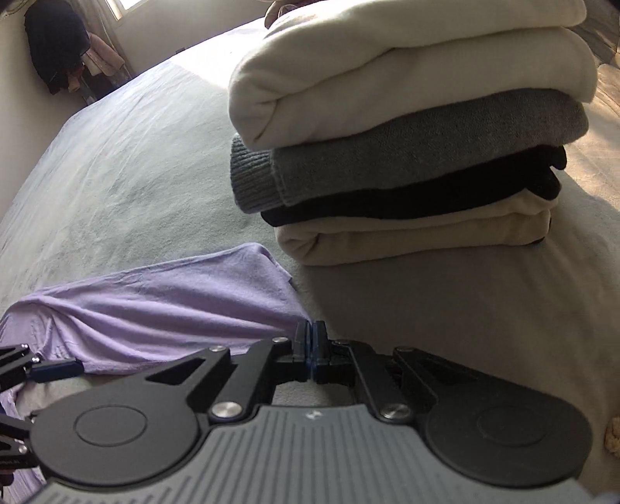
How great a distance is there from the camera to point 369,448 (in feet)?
0.151

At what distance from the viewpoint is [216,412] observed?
0.055m

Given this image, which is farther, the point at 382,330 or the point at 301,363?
the point at 382,330

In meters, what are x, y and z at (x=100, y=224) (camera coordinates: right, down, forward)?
(-0.316, -0.050, 0.346)

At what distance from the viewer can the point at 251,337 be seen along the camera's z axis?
19.8cm

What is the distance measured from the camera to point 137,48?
159.7 centimetres

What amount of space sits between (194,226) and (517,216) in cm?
27.8

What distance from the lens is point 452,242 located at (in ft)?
0.576

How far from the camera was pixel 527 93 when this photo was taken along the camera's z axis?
0.086 metres

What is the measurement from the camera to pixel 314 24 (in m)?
0.085

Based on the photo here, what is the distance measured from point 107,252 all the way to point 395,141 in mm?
356

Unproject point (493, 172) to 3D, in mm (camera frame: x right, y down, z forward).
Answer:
(94, -44, 122)

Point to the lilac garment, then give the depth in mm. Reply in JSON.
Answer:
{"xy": [162, 306], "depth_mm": 230}

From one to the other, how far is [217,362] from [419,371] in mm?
56

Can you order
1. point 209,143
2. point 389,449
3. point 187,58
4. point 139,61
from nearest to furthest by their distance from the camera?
point 389,449, point 209,143, point 187,58, point 139,61

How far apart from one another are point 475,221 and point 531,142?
0.068 meters

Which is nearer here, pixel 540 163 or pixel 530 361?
pixel 540 163

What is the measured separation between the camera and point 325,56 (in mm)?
92
